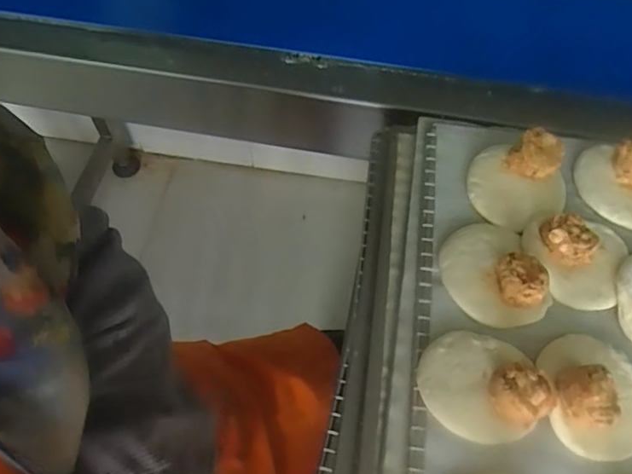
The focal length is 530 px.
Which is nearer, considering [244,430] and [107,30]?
[244,430]

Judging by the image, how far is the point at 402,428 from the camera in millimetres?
390

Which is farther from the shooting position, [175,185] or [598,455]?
[175,185]

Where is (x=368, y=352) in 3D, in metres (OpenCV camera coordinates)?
(0.042, 0.093, 0.430)

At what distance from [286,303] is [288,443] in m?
0.71

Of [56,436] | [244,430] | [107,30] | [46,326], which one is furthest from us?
[107,30]

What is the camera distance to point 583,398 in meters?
0.36

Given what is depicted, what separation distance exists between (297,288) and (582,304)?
997 millimetres

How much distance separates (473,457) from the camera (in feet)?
1.23

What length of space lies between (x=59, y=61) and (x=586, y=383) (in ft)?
2.10

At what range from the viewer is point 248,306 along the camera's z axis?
1368 millimetres

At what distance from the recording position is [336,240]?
1.39m

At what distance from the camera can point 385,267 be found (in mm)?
457

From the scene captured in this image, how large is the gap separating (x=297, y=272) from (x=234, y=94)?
0.81 metres

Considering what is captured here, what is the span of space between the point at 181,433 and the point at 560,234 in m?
0.32

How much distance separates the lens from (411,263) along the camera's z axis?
0.45m

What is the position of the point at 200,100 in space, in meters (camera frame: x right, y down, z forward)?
(-0.143, -0.168, 0.650)

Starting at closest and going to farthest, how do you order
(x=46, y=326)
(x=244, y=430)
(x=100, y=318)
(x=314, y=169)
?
(x=46, y=326) → (x=100, y=318) → (x=244, y=430) → (x=314, y=169)

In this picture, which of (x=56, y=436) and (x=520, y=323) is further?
(x=520, y=323)

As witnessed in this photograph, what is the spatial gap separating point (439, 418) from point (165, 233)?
1187mm

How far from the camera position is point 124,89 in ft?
2.17

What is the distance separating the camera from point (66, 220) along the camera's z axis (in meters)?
0.26

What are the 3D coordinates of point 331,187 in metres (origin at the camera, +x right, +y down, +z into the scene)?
(0.042, -0.134, 1.457)
